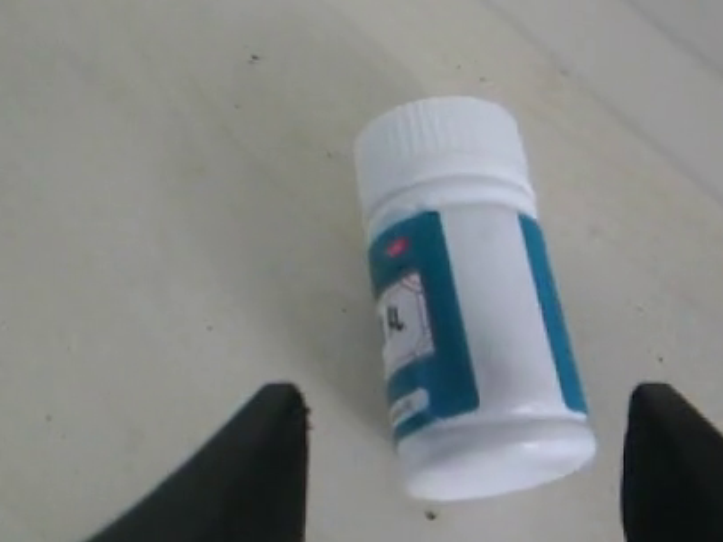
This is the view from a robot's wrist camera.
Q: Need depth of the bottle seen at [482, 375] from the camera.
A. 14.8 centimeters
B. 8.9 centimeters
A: A
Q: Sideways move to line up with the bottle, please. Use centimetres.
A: right: 0.2 centimeters
